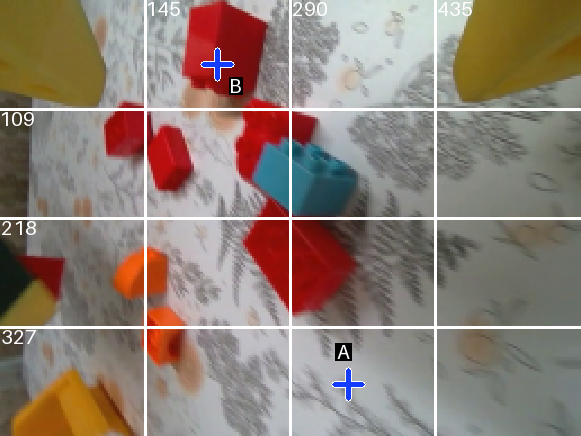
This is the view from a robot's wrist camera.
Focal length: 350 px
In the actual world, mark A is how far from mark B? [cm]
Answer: 17.3 centimeters.
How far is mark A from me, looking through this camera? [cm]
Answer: 16.5 centimeters.
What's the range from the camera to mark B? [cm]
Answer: 18.6 centimeters.
